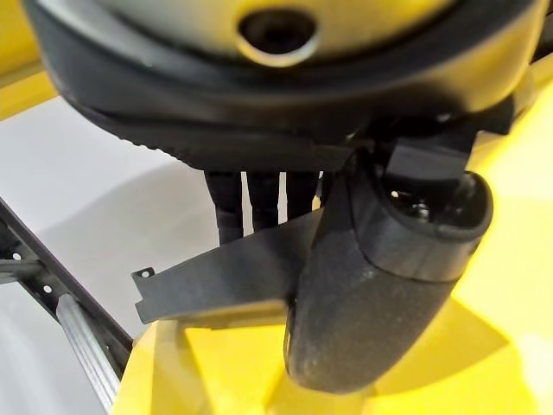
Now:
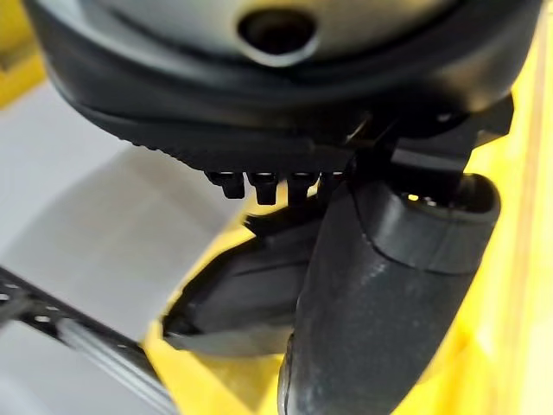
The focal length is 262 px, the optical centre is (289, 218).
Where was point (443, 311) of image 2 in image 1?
on the gripper
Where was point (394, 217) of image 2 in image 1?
moved
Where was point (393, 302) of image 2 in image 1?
moved
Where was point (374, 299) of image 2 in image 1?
moved
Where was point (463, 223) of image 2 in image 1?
on the gripper
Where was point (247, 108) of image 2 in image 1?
on the gripper
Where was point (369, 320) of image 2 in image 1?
moved
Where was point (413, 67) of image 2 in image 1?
on the gripper
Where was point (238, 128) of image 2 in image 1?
on the gripper
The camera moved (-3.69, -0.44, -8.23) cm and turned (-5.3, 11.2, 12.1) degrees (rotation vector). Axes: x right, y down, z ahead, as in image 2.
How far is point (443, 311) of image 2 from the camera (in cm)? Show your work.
In image 1: it moves with the camera, so can't triangulate
Estimated depth ≈ 7.4 cm
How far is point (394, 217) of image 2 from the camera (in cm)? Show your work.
In image 1: it moved, so can't triangulate
Estimated depth ≈ 7.0 cm
